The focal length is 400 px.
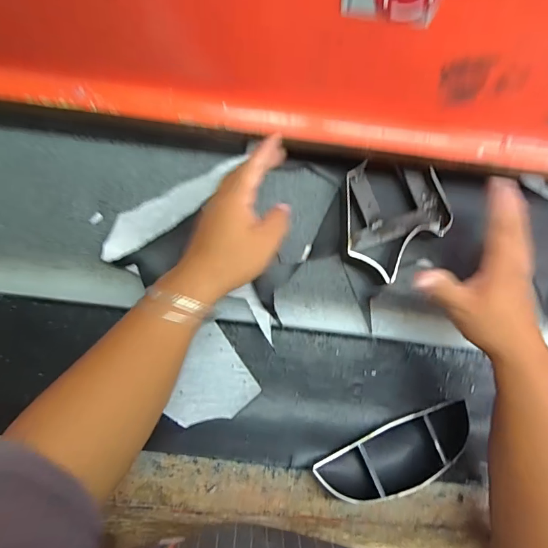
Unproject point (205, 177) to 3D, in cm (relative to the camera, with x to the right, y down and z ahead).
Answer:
(-7.5, -10.5, 43.6)

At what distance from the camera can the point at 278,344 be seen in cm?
45.0

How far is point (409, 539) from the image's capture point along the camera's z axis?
39.4 centimetres

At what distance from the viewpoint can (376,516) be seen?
414 mm

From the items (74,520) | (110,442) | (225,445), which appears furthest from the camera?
(225,445)

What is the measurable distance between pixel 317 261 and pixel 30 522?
0.32 metres

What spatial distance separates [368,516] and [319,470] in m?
0.09

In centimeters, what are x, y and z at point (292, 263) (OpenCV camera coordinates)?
(2.0, -1.1, 43.0)

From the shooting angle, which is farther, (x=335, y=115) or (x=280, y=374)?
(x=280, y=374)

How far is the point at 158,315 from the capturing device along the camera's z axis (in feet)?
1.05

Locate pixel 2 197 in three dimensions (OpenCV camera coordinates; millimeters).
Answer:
(-272, -77, 404)

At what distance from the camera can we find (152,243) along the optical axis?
415mm

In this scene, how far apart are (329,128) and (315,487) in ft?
1.18

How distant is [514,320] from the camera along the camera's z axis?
0.35 m

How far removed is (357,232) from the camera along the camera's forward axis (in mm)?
427

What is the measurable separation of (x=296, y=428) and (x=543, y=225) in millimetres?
362

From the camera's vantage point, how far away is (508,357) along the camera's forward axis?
341 millimetres

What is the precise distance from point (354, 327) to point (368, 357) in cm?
5.4

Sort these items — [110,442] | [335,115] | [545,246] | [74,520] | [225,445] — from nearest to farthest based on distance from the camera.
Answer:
[74,520] < [110,442] < [335,115] < [225,445] < [545,246]

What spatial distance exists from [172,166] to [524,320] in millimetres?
378

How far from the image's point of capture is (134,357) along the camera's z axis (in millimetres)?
307

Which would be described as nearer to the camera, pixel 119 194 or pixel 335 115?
pixel 335 115
